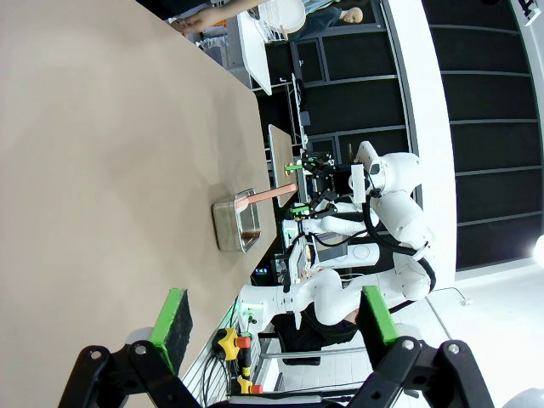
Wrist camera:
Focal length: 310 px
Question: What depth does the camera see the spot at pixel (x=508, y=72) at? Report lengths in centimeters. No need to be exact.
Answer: That's 308 centimeters.

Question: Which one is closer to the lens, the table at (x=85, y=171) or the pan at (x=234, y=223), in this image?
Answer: It's the table.

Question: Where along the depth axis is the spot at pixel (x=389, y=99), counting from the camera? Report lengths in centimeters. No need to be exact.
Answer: That's 361 centimeters.

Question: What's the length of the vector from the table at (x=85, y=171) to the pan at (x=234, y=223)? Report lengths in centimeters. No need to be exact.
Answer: Roughly 36 centimeters in a straight line.

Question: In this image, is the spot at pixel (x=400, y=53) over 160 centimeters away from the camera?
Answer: yep

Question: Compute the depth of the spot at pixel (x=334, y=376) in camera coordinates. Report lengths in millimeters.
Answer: Maybe 2642 millimeters.

